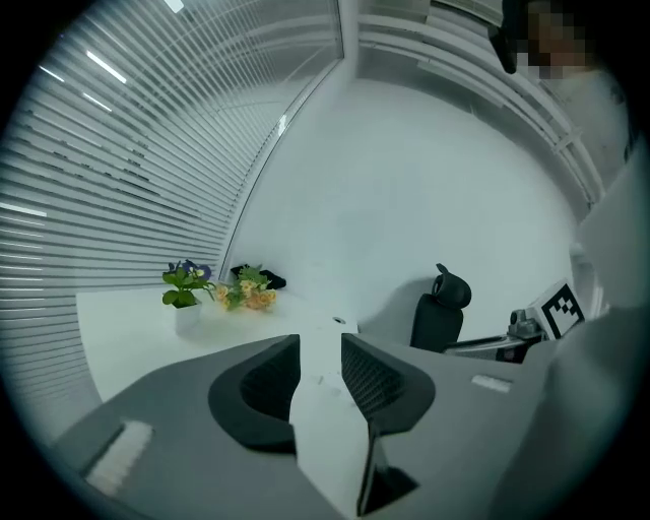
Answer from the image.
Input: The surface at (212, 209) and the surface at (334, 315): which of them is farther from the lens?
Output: surface at (334, 315)
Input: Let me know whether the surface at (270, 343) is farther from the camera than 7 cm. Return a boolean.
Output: true
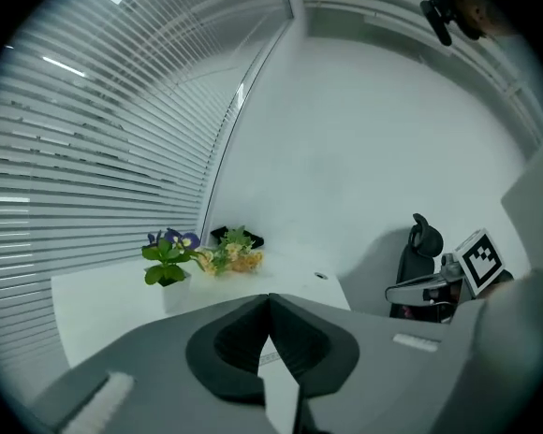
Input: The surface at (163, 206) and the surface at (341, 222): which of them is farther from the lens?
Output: surface at (341, 222)
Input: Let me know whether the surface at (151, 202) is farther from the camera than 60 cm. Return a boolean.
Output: false
